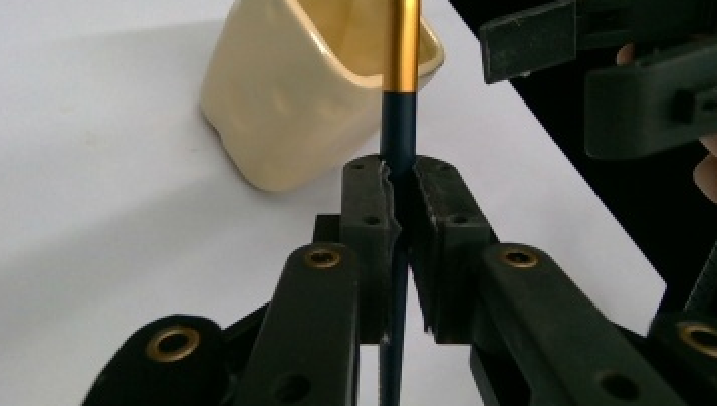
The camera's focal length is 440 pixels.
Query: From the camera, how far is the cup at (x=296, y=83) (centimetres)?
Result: About 19.3 centimeters.
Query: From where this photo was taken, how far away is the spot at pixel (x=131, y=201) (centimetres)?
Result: Around 22.3 centimeters.
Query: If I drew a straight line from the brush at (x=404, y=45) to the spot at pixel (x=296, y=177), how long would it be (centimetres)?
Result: Somewhere around 17.0 centimeters.
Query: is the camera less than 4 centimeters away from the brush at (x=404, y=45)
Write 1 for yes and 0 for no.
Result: 0
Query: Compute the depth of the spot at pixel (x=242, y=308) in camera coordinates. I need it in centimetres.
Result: Looks like 22.9 centimeters.
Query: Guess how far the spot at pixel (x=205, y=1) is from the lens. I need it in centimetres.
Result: Roughly 30.6 centimeters from the viewpoint.
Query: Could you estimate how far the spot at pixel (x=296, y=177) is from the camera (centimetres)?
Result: Roughly 24.8 centimeters from the viewpoint.
